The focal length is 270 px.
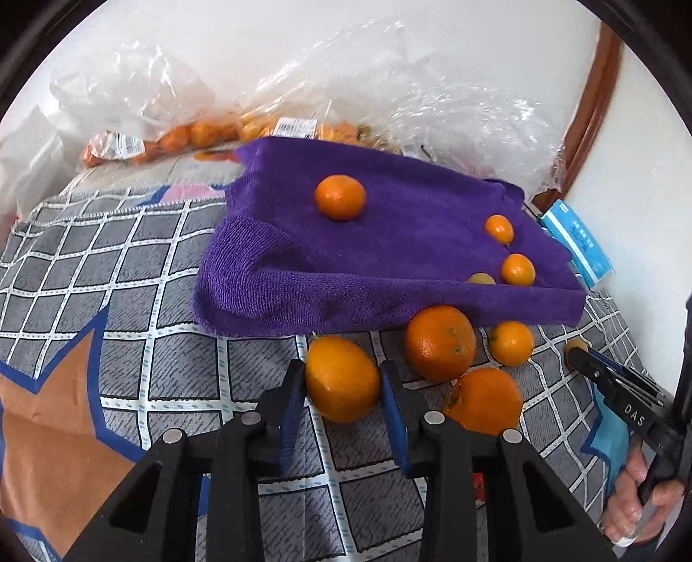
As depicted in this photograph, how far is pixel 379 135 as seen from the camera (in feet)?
0.978

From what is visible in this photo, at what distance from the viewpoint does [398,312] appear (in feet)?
0.445

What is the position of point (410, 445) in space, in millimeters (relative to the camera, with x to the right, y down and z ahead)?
(20, 43, 69)

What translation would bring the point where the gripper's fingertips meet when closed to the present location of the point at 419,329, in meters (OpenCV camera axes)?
(0.040, -0.020, 0.000)

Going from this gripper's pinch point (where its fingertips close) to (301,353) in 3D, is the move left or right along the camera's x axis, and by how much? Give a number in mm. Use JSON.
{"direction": "left", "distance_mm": 20}

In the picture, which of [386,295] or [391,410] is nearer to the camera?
[391,410]

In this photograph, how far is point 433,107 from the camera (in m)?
0.275

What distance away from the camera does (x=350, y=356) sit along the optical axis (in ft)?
0.355

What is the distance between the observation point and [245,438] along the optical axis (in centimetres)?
6.6

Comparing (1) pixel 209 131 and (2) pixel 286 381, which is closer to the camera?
(2) pixel 286 381

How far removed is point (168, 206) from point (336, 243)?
0.147 meters

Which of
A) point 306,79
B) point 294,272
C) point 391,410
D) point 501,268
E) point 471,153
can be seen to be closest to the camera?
point 391,410

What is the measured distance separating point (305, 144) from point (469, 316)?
0.717 feet

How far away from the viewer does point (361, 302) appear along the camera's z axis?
0.411 ft

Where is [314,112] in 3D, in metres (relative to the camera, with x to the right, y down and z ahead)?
(-0.035, -0.241, 0.277)

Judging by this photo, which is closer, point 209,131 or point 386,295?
point 386,295

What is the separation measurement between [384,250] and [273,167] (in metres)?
0.115

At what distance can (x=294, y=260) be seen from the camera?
12.3 centimetres

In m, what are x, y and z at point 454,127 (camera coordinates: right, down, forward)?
(0.153, -0.235, 0.281)

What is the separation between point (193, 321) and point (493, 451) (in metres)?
0.138

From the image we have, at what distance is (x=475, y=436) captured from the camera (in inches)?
2.78

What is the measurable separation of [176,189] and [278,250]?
168mm

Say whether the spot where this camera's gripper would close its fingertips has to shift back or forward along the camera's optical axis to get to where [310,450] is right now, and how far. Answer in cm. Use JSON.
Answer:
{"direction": "back", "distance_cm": 3.1}

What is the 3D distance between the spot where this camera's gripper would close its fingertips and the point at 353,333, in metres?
0.023

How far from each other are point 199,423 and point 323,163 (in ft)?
0.806

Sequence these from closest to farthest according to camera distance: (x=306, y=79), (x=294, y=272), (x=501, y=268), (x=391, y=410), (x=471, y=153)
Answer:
(x=391, y=410) < (x=294, y=272) < (x=501, y=268) < (x=306, y=79) < (x=471, y=153)

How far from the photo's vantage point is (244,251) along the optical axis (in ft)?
0.355
